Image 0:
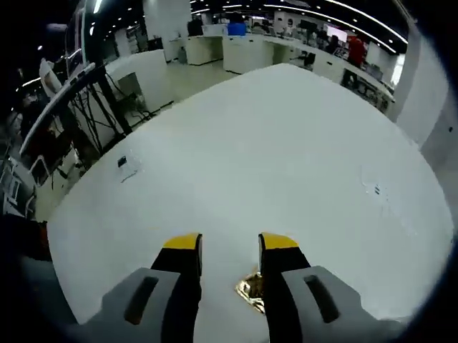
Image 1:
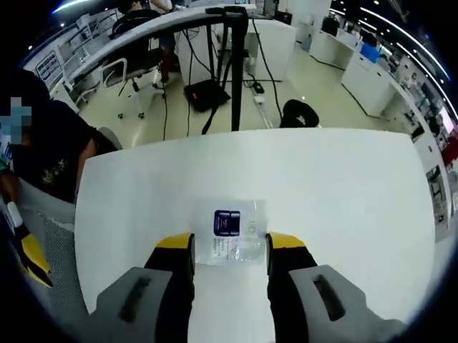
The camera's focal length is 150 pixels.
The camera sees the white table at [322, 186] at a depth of 19.9 cm.
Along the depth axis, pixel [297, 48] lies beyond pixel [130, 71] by 152.2 cm.
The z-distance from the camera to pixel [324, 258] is 15.2 cm.
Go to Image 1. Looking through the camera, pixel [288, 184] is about 20.1 cm away.
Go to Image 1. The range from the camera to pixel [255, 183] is 20.2 cm.
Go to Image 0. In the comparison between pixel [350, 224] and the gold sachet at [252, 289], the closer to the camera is the gold sachet at [252, 289].
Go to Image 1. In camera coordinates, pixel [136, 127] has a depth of 125.0 cm.
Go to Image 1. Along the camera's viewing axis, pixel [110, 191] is 19.0 cm out.
